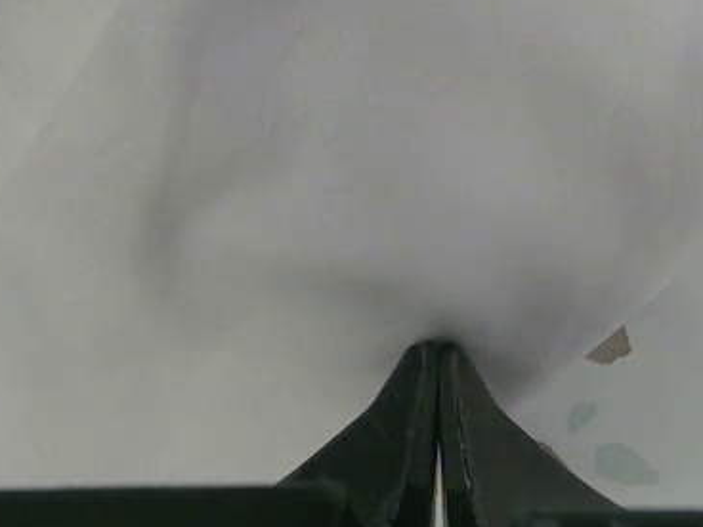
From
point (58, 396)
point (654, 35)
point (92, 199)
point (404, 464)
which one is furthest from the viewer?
point (58, 396)

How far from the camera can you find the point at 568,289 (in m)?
0.138

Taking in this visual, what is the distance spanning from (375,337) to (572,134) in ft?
0.173

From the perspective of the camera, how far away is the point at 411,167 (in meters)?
0.128

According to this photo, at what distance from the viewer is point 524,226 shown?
0.430 ft

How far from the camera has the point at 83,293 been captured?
0.483ft

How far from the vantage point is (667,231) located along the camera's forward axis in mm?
133

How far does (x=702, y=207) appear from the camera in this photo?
0.130 m

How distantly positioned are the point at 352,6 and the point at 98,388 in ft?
0.301

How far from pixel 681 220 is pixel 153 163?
94mm

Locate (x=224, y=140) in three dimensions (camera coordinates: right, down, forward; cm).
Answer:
(-2.1, -2.1, 13.0)

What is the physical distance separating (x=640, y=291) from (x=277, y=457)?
8.3 cm

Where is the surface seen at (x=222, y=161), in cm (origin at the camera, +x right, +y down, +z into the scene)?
(-2.2, -1.7, 13.1)

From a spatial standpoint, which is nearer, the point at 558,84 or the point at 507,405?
the point at 558,84

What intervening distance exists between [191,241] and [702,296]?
97mm

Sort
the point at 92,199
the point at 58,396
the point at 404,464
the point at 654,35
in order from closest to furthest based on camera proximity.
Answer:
the point at 404,464
the point at 654,35
the point at 92,199
the point at 58,396

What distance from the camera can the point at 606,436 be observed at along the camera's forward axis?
0.514 ft

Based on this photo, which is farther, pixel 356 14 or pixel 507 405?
pixel 507 405

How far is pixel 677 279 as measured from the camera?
139 millimetres

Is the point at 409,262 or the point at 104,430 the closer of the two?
the point at 409,262

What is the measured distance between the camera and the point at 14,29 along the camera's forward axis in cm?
12.7

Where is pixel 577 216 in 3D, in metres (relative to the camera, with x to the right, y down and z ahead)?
(0.040, -0.008, 0.130)
